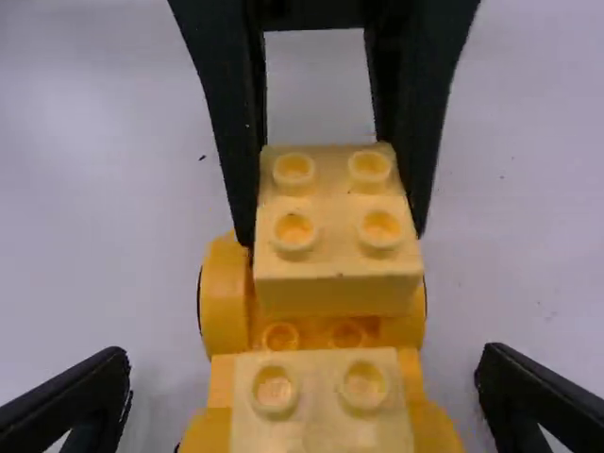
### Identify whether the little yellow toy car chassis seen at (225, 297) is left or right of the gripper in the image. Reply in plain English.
I'd say left.

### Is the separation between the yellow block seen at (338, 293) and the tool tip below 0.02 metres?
nope

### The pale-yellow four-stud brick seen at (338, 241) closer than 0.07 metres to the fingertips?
yep

